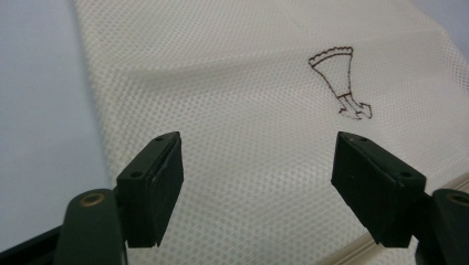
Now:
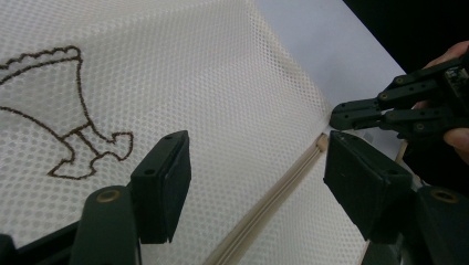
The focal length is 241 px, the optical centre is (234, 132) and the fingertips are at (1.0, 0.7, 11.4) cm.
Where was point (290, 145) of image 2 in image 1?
out of view
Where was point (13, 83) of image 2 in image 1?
[327, 61]
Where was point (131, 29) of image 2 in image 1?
[374, 42]
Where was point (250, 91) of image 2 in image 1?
[441, 100]
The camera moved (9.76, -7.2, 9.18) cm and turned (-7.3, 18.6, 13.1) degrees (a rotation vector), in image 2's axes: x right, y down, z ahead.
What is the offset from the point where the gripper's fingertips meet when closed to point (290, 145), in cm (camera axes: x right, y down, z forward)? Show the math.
In image 1: out of view, so can't triangulate
Estimated depth ≈ 19.4 cm
Right of the camera = (x - centre x) * depth / focal length = (290 - 234) * 19.4 / 241 = 4.5 cm
Down from the camera = (y - centre y) * depth / focal length = (145 - 132) * 19.4 / 241 = 1.0 cm
From the fingertips = (right, down, depth) - fingertips = (4.5, 1.0, 19.4) - (1.0, 0.7, 11.4) = (3.5, 0.3, 8.0) cm
Between the fingers? no
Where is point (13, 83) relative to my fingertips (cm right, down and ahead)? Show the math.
In image 1: (327, 61)
Lens distortion: small
Without the rotation = (327, 61) rotated by (7.3, -18.6, -13.1) degrees = (226, 21)
Disparity in x = 226 - 13 = 213 px
Pixels from centre = 226 - 234 = -8 px
Depth = (focal length * move right - pixels from centre * move ahead) / disparity = (241 * 9.76 - (-8) * 9.18) / 213 = (2352.16 - (-73.44)) / 213 = 2425.6 / 213 = 11.4 cm
Right of the camera ≈ -10.6 cm
Down from the camera ≈ -2.4 cm
From the fingertips = (right, down, depth) - fingertips = (-10.6, -2.4, 11.4) - (1.0, 0.7, 11.4) = (-11.6, -3.1, 0.0) cm
Between the fingers? no
